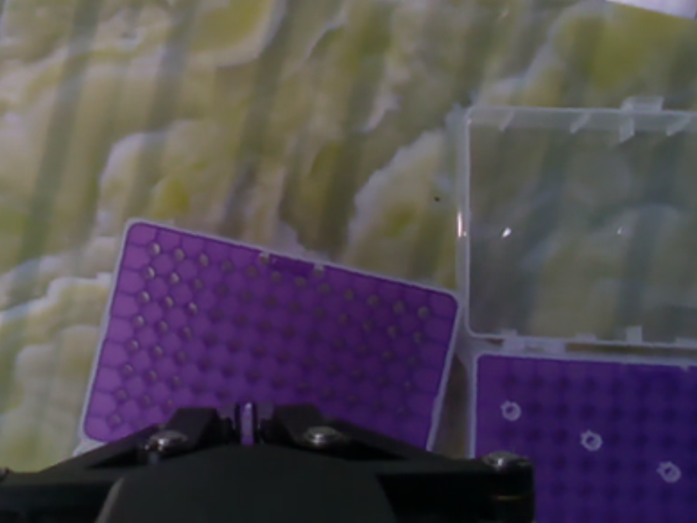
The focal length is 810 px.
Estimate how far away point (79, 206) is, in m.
0.337
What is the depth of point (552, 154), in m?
0.323
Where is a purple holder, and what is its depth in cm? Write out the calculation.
Pixel: (240, 325)
Edge pixels: (105, 327), (439, 402)
Apparent span = √((439 − 105)² + (402 − 327)²) = 342 px
Physical span ≈ 12.2 cm
Depth = focal length × physical span / apparent span = 810 × 12.2 / 342 = 28.9 cm
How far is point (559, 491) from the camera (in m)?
0.275
